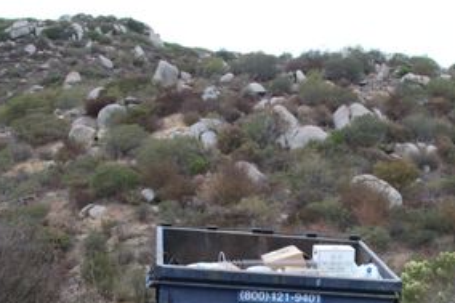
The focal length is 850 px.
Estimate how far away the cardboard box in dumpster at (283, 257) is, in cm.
650.0
